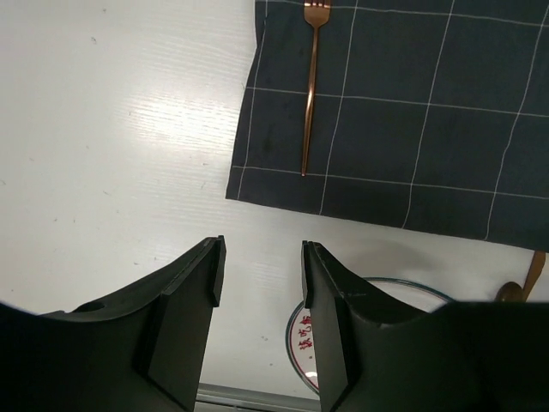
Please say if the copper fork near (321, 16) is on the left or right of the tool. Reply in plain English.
To center on the copper fork near (321, 16), the arm must translate right.

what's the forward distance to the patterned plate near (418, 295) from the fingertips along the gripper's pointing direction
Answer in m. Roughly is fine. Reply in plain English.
In the pointing direction, the distance still to close between the jaws and the patterned plate is 0.10 m.

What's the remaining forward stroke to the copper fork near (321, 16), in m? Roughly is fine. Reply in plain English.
For the fingertips to be even with the copper fork near (321, 16), the arm must advance 0.29 m.

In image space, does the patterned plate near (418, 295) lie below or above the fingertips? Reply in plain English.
In the picture, the patterned plate near (418, 295) is below the fingertips.

